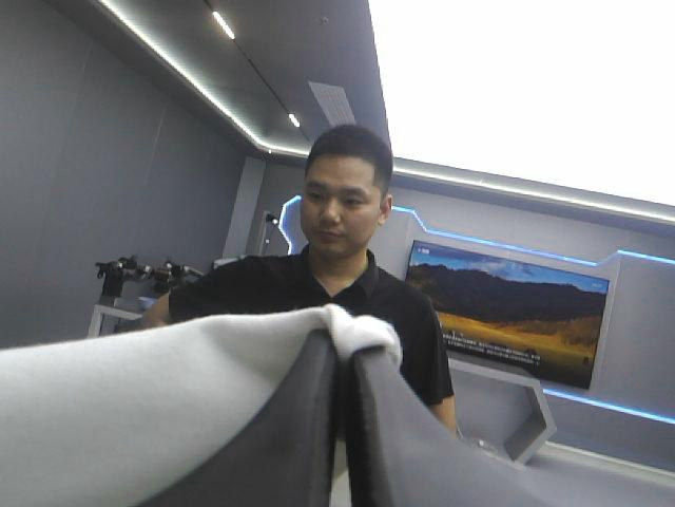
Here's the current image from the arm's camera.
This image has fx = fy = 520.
[INFO] the point at <565, 193> camera range: 15 ft.
[INFO] the point at <424, 245> depth estimate: 16 ft.
[INFO] the point at <671, 294> z-depth: 15 ft.
[INFO] the point at <441, 372> depth (from camera): 3 ft.
